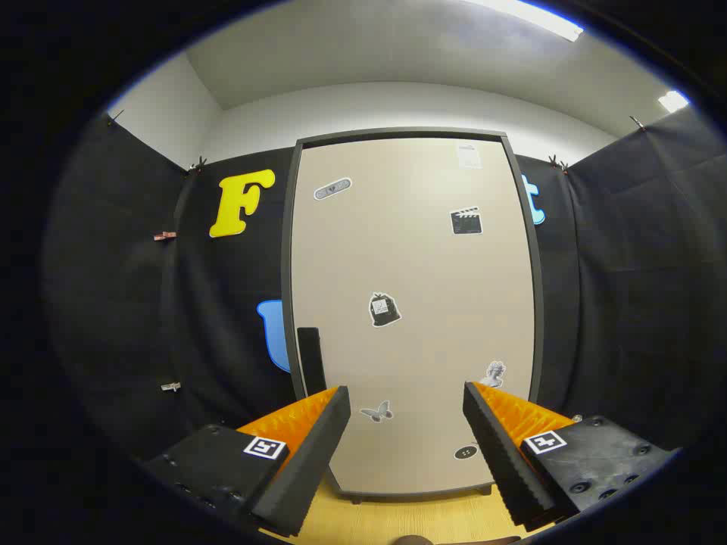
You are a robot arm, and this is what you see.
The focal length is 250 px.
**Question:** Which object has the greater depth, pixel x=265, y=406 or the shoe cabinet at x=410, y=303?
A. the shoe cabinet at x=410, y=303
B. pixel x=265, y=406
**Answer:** B

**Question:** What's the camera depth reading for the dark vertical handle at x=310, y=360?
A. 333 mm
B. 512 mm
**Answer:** A

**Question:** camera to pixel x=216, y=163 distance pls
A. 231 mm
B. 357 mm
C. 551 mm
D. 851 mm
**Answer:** D

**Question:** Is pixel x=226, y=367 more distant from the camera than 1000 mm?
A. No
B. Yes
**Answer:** A

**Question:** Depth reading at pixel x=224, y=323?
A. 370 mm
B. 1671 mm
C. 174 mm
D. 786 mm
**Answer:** D

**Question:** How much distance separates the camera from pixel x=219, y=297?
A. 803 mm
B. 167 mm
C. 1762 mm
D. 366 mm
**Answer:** A

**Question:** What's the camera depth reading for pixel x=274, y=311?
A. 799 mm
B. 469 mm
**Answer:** A

